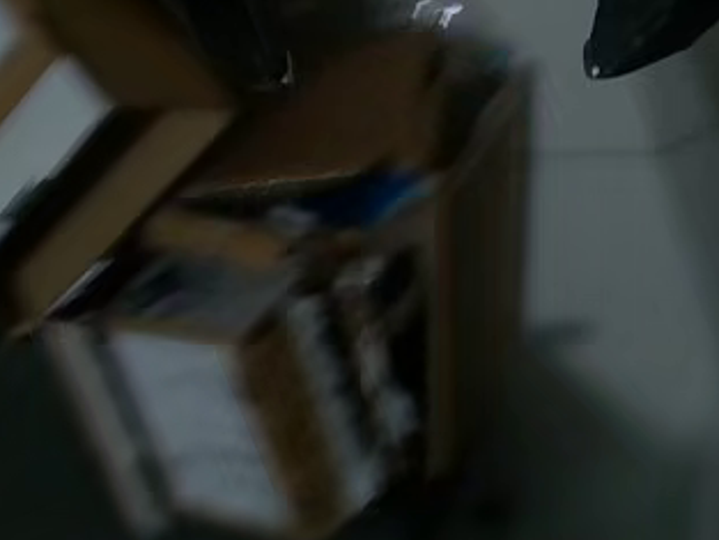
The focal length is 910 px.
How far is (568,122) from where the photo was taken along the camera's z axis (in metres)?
0.938

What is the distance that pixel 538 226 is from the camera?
1003 millimetres

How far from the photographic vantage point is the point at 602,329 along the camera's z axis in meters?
1.024

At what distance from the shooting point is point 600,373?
3.451 ft

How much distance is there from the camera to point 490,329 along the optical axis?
2.743ft

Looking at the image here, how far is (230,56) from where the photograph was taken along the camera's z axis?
96 mm

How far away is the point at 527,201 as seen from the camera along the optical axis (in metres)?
0.963

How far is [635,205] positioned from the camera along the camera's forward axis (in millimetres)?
958

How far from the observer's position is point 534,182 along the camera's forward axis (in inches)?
37.42
